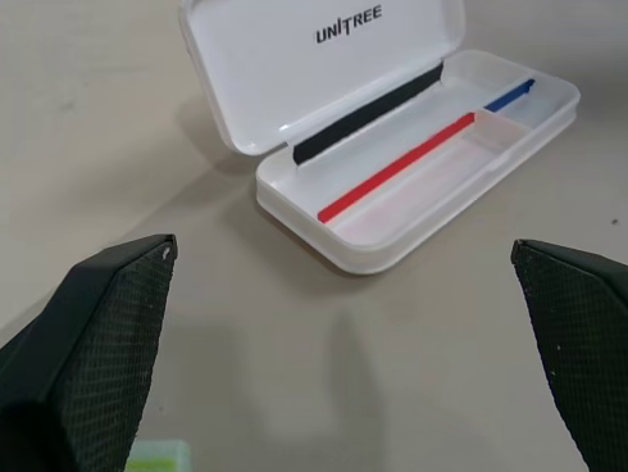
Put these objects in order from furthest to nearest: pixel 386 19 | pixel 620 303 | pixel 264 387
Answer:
pixel 386 19, pixel 264 387, pixel 620 303

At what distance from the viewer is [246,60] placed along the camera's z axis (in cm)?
24.8

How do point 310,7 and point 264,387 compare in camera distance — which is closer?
point 264,387

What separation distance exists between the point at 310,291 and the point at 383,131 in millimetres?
120

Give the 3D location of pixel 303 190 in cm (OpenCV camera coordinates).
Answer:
(-0.6, -2.5, 27.3)

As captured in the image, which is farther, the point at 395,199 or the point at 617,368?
the point at 395,199

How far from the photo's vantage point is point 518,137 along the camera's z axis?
28.8 centimetres

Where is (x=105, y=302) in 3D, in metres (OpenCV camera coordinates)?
(-0.029, 0.009, 0.070)

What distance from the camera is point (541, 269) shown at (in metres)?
0.094

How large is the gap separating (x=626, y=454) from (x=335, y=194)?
210mm

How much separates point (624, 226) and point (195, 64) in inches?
8.87

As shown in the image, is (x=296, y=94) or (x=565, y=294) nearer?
(x=565, y=294)

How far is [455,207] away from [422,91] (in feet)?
0.349

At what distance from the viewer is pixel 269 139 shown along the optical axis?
0.263 metres

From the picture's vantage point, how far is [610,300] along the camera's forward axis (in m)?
0.073

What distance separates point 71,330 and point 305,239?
0.612 feet

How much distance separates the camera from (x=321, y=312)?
22.4 centimetres

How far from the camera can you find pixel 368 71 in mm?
299

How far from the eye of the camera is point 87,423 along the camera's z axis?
0.213 ft

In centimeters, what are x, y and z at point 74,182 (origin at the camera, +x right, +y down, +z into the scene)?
(-14.3, -3.2, 30.0)

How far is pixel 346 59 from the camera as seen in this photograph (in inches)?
11.32

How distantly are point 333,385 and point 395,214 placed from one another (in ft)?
0.321

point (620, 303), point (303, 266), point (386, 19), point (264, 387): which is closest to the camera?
point (620, 303)
